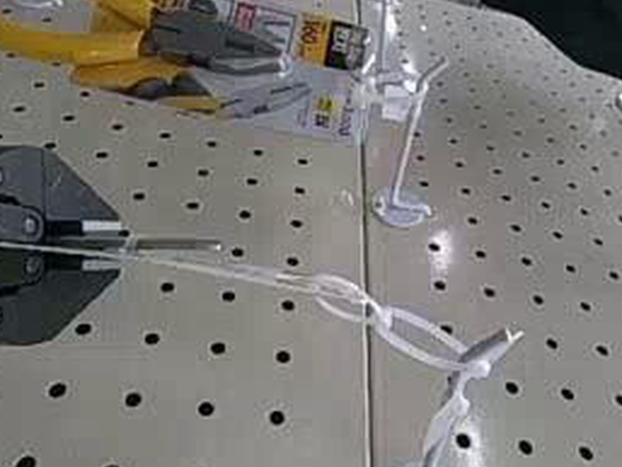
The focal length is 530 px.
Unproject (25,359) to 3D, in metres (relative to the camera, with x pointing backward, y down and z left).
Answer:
(-0.213, 0.051, 0.114)

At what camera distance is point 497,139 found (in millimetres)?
404

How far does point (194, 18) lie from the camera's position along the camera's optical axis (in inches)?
9.66

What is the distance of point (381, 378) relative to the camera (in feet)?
0.774

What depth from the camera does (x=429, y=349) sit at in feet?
0.832

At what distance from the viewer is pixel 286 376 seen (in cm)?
22.8

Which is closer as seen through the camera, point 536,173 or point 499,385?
point 499,385

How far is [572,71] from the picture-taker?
0.532m

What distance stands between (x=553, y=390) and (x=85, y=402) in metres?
0.209

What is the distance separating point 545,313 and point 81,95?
1.023 ft

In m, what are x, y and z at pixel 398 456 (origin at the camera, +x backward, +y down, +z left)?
(-0.212, 0.091, -0.036)

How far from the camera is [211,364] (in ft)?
0.743

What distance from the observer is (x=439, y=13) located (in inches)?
22.66

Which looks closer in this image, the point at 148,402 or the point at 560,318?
the point at 148,402

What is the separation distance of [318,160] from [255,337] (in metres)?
0.142

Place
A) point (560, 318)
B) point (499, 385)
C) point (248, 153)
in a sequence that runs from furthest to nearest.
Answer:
point (248, 153) → point (560, 318) → point (499, 385)

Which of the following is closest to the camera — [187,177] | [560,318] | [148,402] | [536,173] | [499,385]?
[148,402]

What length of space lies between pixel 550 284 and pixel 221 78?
214 mm

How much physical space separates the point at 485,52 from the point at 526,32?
10.0cm

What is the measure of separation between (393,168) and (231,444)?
0.697 ft

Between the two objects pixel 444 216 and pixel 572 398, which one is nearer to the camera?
pixel 572 398

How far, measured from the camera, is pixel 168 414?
20.7 centimetres

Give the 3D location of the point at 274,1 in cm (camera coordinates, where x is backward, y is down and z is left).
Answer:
(-50.9, -22.4, 3.4)
